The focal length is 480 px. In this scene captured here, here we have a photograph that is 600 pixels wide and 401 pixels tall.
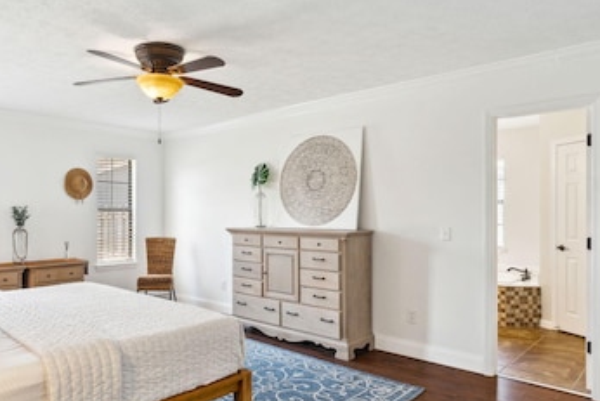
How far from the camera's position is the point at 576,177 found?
5.88 metres

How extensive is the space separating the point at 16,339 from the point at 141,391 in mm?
714

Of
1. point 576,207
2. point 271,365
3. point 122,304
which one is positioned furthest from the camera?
point 576,207

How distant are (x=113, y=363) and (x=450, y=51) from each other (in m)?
3.17

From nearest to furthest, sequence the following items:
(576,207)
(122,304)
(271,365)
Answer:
(122,304) → (271,365) → (576,207)

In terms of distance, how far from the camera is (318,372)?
13.5 feet

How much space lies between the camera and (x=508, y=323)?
20.1 feet

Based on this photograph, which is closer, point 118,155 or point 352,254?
point 352,254

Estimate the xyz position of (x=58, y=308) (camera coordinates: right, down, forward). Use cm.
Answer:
(-165, 73, 309)

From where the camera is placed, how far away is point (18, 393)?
1939 millimetres

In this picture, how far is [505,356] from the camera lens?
4884 millimetres

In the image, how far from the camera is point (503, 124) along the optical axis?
6.63 metres

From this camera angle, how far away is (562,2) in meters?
3.02

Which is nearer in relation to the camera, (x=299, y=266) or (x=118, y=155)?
(x=299, y=266)

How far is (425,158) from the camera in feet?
15.2

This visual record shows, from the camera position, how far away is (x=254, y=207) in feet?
19.7

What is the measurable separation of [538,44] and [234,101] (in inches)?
108

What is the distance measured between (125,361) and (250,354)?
223cm

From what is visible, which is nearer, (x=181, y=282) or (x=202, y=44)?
(x=202, y=44)

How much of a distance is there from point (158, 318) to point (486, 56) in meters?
3.13

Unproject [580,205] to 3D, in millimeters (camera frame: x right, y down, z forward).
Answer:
(3035, 65, 5858)

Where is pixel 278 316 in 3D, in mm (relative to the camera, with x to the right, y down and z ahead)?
(-256, 1215, 5056)

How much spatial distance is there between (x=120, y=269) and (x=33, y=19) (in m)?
4.26
